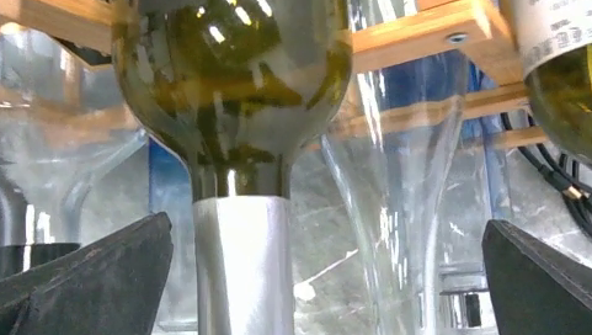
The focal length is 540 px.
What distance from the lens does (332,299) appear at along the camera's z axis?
0.384 metres

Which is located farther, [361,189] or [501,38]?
[361,189]

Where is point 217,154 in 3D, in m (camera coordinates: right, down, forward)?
(-0.022, -0.004, 0.152)

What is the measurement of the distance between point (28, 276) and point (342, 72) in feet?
0.325

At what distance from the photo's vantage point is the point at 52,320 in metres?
0.095

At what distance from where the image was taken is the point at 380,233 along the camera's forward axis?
0.807 ft

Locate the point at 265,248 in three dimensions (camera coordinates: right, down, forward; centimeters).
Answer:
(-0.8, 2.2, 14.9)

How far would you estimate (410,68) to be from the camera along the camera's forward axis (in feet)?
0.802

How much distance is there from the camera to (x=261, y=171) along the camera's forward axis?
0.500ft

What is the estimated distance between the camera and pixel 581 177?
0.439 metres

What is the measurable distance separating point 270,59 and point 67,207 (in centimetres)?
12.1

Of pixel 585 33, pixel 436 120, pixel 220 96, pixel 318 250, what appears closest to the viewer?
pixel 220 96

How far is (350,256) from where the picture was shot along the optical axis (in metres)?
0.393

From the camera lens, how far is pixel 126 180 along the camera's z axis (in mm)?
362

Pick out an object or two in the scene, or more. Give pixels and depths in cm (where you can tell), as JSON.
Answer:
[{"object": "wine bottle", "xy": [233, 64], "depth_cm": 14.3}, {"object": "clear glass bottle", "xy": [411, 238]}]

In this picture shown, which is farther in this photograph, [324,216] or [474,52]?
[324,216]

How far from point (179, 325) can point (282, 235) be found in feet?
0.770
